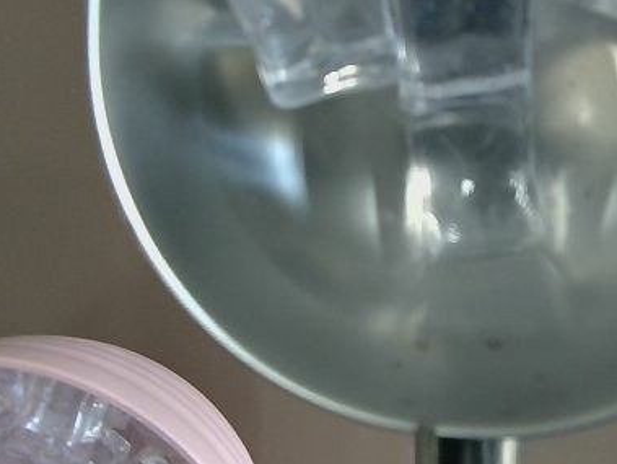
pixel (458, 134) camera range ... 0.10m
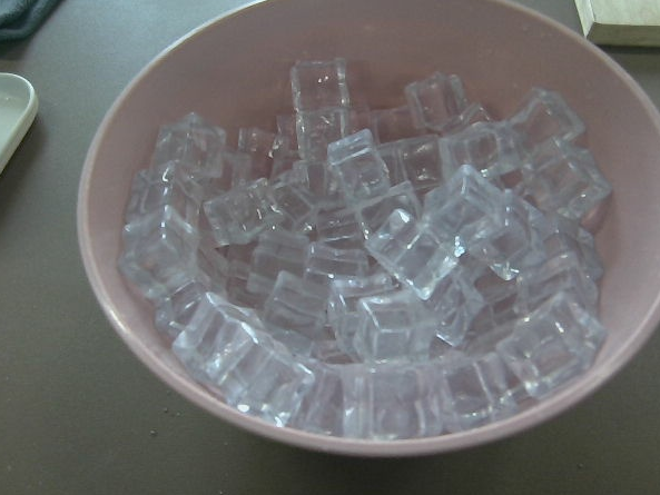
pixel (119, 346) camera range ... 0.25m
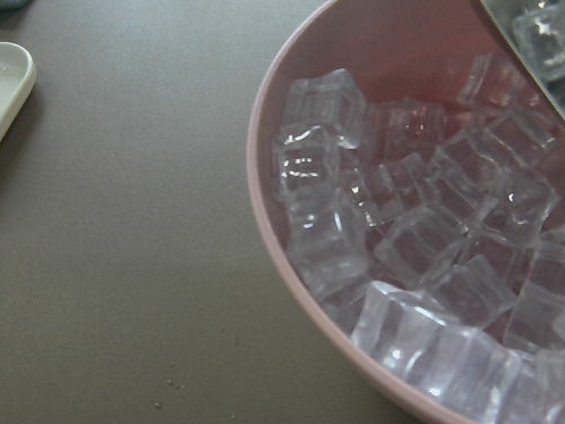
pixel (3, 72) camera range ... 0.36m
